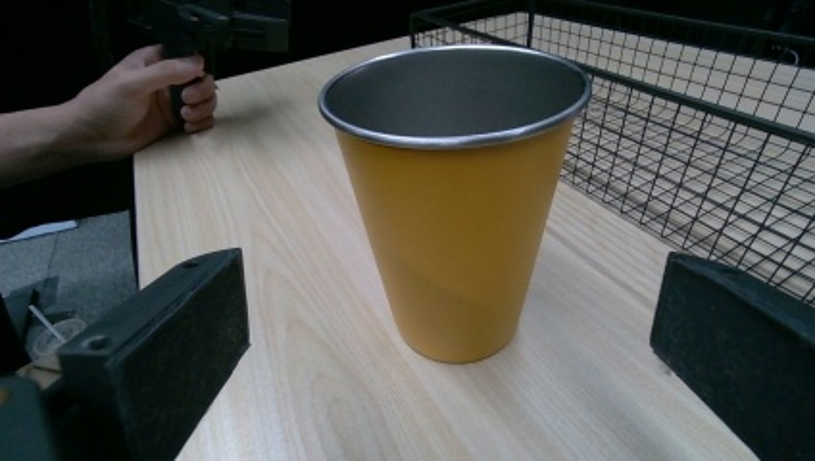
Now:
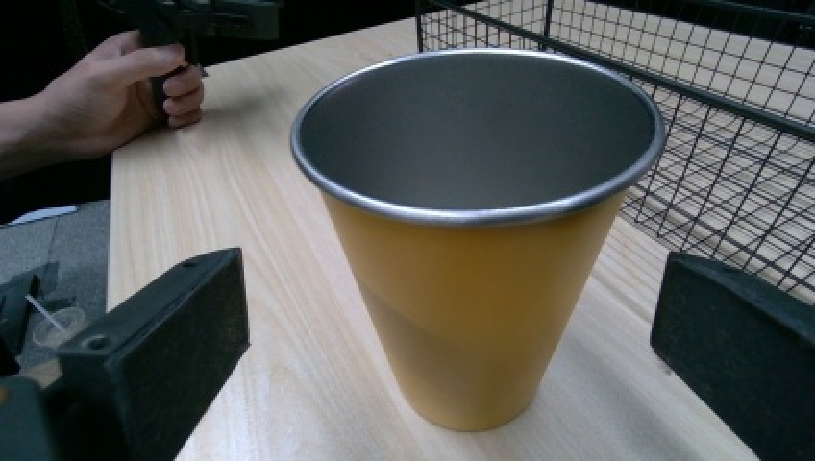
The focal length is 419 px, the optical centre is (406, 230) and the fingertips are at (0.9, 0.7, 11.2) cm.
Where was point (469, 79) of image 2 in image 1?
[455, 68]
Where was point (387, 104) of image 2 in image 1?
[390, 87]
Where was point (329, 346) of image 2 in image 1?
[337, 303]
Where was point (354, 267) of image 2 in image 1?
[364, 204]
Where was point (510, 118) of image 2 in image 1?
[489, 99]
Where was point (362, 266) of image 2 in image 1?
[371, 200]
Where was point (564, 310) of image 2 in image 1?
[534, 229]
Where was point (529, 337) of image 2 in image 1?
[504, 259]
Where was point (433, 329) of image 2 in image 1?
[427, 257]
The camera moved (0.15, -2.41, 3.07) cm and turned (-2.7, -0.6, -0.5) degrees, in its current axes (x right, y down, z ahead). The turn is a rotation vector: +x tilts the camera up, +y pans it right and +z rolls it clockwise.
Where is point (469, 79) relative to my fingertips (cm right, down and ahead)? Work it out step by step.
Same point in image 1: (455, 68)
Lens distortion: small
Without the rotation = (455, 68) rotated by (2.7, 0.6, 0.5) degrees = (462, 45)
Parallax in y = 45 - 79 = -34 px
Pixels from centre = 45 - 230 = -185 px
Depth = (focal length * move down - pixels from centre * move ahead) / parallax = (419 * (-2.41) - (-185) * 3.07) / (-34) = (-1009.79 - (-567.95)) / (-34) = -441.84 / (-34) = 13.0 cm
Right of the camera = (x - centre x) * depth / focal length = (469 - 406) * 13.0 / 419 = 2.0 cm
Down from the camera = (y - centre y) * depth / focal length = (79 - 230) * 13.0 / 419 = -4.7 cm
Offset = (right, down, depth) - fingertips = (2.0, -4.7, 13.0) - (0.9, 0.7, 11.2) = (1.1, -5.4, 1.8) cm
Between the fingers? no
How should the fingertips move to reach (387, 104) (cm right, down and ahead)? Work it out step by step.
Same point in image 1: (390, 87)
Lens distortion: small
Without the rotation = (390, 87) rotated by (2.7, 0.6, 0.5) degrees = (396, 65)
Parallax in y = 65 - 104 = -39 px
Pixels from centre = 65 - 230 = -165 px
Depth = (focal length * move down - pixels from centre * move ahead) / parallax = (419 * (-2.41) - (-165) * 3.07) / (-39) = (-1009.79 - (-506.55)) / (-39) = -503.24 / (-39) = 12.9 cm
Right of the camera = (x - centre x) * depth / focal length = (387 - 406) * 12.9 / 419 = -0.6 cm
Down from the camera = (y - centre y) * depth / focal length = (104 - 230) * 12.9 / 419 = -3.9 cm
Offset = (right, down, depth) - fingertips = (-0.6, -3.9, 12.9) - (0.9, 0.7, 11.2) = (-1.5, -4.6, 1.7) cm
Between the fingers? no
